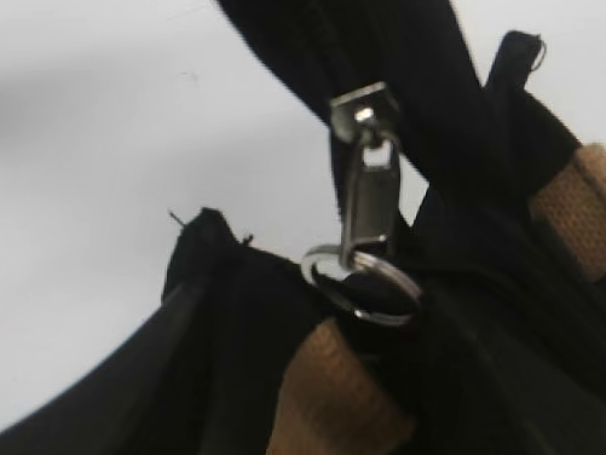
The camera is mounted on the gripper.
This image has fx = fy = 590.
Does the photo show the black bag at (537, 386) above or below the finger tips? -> below
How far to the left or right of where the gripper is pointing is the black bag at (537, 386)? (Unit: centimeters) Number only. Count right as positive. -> 2.9
